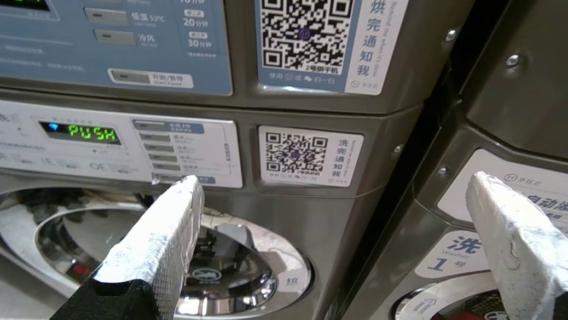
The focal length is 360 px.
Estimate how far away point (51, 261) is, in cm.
63.7
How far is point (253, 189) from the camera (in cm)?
41.2
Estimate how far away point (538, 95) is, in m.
0.27
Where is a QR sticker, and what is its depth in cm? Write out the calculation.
Position in the image: (306, 25)
Edge pixels: (261, 37), (348, 37)
Size in the image = 348 - 261 = 87 px
Physical size ≈ 6.1 cm
Distance from the camera = focal length · physical size / size in the image = 360 · 6.1 / 87 = 25.2 cm
